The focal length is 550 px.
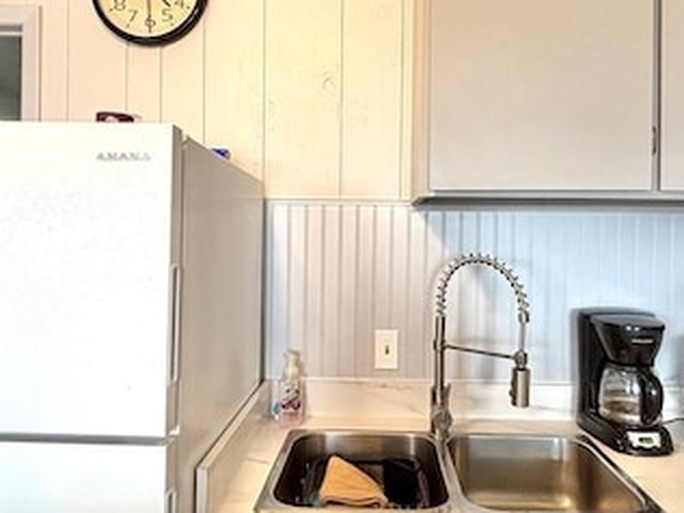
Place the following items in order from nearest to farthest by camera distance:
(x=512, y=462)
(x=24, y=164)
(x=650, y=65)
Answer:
(x=24, y=164), (x=650, y=65), (x=512, y=462)

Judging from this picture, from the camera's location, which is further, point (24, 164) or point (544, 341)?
point (544, 341)

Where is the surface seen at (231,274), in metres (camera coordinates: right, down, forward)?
(-0.24, 0.04, 1.25)

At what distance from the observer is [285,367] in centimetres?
157

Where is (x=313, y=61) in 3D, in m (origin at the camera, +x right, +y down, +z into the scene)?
(-0.08, -0.57, 1.59)

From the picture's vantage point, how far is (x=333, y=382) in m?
1.60

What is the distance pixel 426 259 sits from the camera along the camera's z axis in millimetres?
1586

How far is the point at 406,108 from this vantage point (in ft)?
5.20

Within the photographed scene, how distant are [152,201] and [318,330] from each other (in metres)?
0.87

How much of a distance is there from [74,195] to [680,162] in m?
1.22

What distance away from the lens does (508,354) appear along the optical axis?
61.8 inches

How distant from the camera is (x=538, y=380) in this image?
1.57 m

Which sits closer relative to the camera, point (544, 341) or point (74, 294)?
point (74, 294)

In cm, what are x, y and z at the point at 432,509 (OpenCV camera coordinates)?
(18, 48, 105)

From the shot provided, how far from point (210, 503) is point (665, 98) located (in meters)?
1.25

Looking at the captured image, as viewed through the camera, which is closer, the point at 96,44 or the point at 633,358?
the point at 633,358

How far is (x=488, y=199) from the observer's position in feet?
4.32

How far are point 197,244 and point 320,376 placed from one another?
2.48ft

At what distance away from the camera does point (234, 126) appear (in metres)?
1.62

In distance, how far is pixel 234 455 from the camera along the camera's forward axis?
1.18 metres

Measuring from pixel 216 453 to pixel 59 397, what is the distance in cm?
32

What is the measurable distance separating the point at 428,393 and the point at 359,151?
73 cm

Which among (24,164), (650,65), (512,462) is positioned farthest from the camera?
(512,462)
